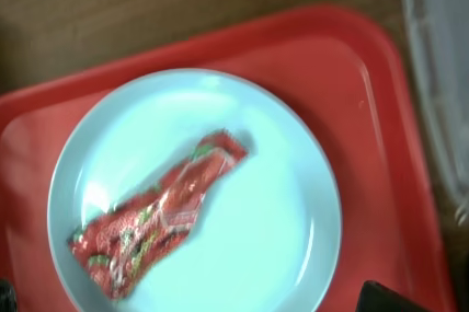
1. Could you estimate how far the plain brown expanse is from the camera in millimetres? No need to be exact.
271
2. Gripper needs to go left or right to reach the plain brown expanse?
left
